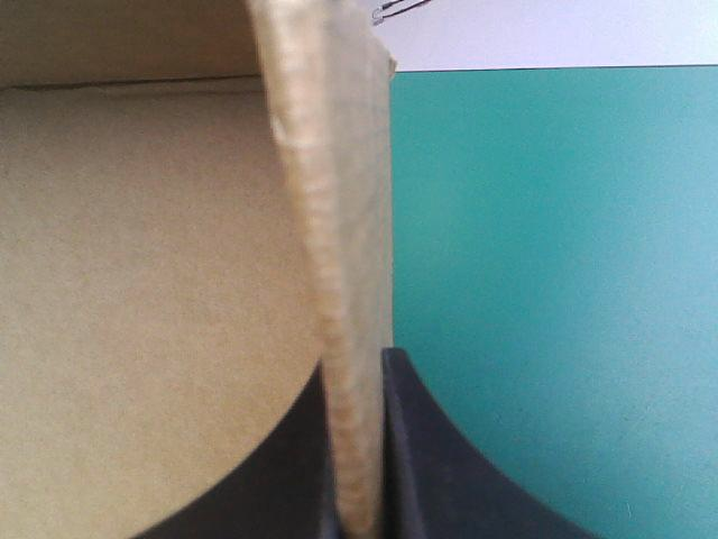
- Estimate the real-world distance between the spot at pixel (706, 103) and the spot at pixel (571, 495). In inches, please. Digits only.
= 13.2
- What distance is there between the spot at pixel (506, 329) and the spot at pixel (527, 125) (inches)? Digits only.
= 8.3
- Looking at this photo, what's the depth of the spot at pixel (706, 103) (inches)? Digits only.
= 18.4
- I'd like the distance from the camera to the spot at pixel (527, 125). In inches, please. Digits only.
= 21.4
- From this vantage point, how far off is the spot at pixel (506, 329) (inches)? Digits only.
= 17.9
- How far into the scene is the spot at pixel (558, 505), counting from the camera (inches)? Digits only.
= 15.0
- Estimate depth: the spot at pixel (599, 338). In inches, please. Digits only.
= 16.4
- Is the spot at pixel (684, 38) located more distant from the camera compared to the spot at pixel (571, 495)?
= yes
